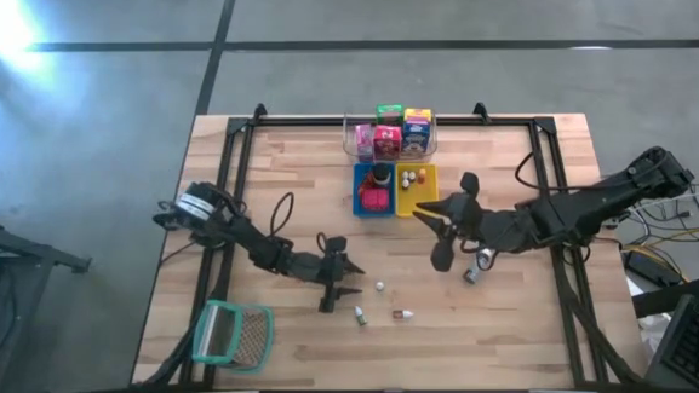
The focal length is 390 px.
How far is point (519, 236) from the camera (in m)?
0.579
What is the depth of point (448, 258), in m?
0.676
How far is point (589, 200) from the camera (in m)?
0.643
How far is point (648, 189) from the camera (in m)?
0.638
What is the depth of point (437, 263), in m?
0.666
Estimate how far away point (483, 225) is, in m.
0.672
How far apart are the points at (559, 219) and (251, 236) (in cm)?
56.7
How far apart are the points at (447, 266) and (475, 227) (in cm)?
8.5
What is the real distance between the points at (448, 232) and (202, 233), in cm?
43.8
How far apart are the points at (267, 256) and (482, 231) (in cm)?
47.5
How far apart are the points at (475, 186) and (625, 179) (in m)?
0.246
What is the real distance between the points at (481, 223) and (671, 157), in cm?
36.3
